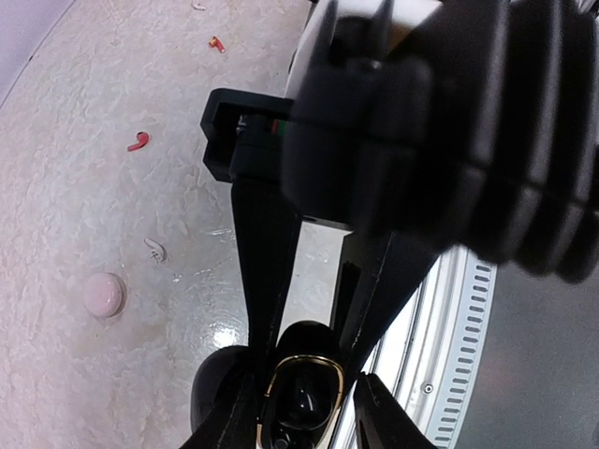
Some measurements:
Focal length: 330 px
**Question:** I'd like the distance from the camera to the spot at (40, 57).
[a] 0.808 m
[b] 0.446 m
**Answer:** b

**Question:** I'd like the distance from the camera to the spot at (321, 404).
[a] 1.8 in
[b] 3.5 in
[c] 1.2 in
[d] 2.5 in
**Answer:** b

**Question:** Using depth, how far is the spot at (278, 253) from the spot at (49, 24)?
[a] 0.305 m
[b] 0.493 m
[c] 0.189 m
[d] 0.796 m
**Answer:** d

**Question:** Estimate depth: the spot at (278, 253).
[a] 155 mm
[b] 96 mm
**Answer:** b

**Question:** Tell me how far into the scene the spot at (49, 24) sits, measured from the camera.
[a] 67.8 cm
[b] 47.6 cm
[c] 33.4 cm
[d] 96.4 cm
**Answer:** b

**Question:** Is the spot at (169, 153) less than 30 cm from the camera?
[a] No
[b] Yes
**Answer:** a

